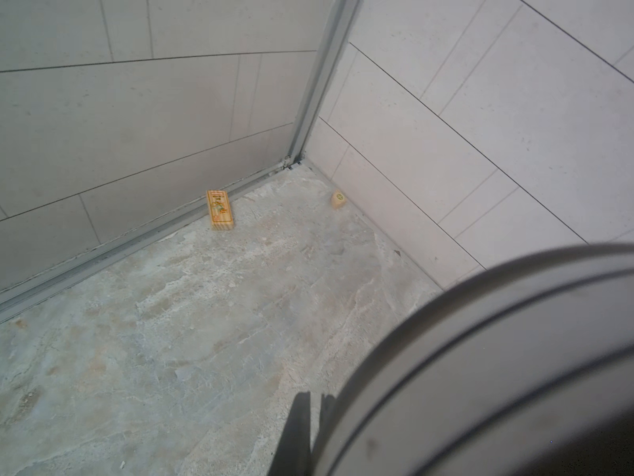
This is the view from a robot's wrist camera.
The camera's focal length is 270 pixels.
Which sits closer to the camera, pixel 51,421 or pixel 91,138, in this frame? Answer in a sentence. -> Of pixel 51,421 and pixel 91,138, the shallower in depth is pixel 51,421.
How far away does the printed block at pixel 221,209 sit from the point where this was shot? Answer in a sentence. -> In this image, the depth of the printed block at pixel 221,209 is roughly 38.7 cm.
Any idea how far pixel 588,58 is from pixel 430,79? Answer in a sentence. -> distance from pixel 588,58 to pixel 430,79 is roughly 16.3 cm
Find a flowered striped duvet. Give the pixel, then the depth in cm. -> I don't see any flowered striped duvet in this image.
What's the distance between the tiled walls at pixel 107,123 and pixel 312,315? Answer in a sentence. -> distance from the tiled walls at pixel 107,123 to pixel 312,315 is roughly 31.1 cm
